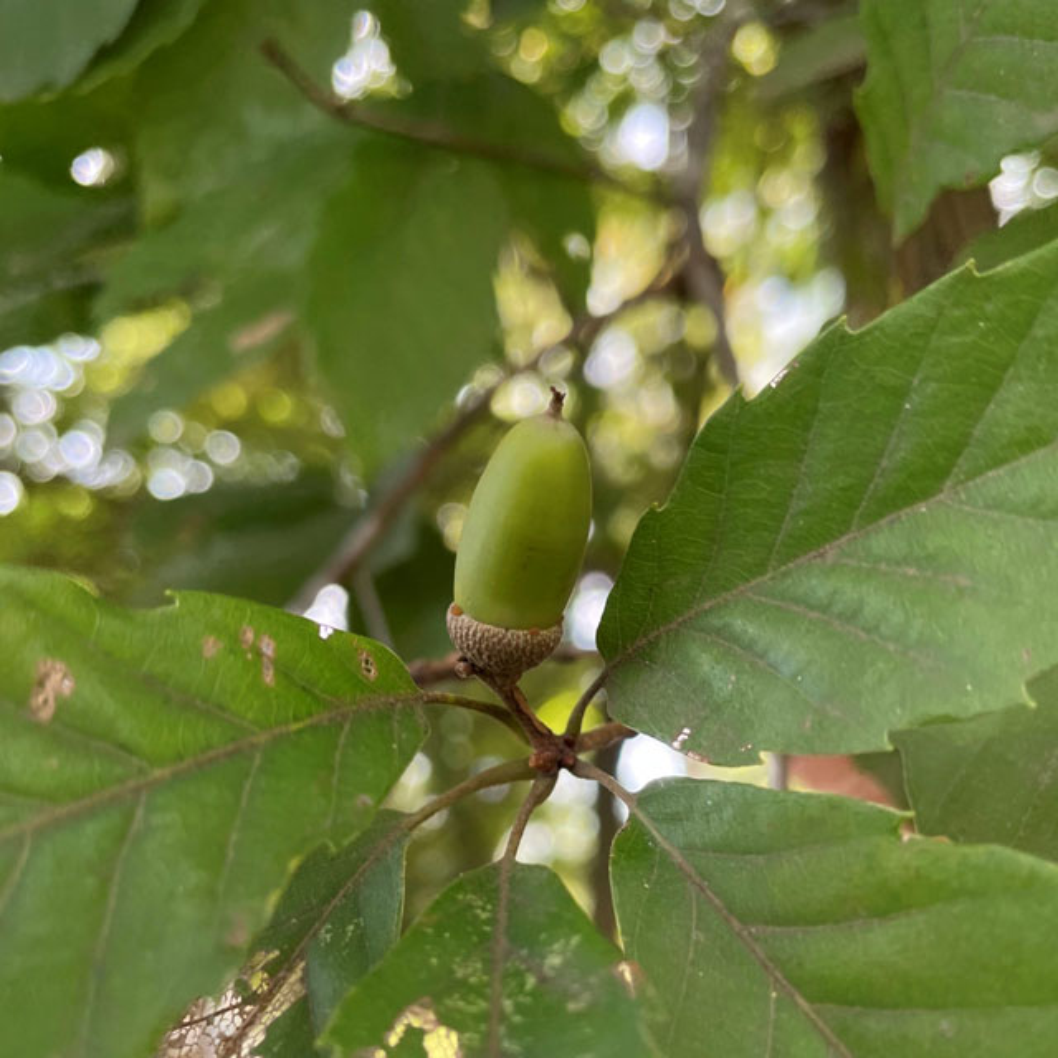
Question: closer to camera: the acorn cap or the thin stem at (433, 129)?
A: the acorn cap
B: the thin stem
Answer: A: the acorn cap

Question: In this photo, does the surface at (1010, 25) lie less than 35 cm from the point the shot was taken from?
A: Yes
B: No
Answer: A: Yes

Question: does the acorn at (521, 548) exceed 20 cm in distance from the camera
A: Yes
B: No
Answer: B: No

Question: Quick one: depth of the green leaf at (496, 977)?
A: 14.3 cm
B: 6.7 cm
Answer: A: 14.3 cm

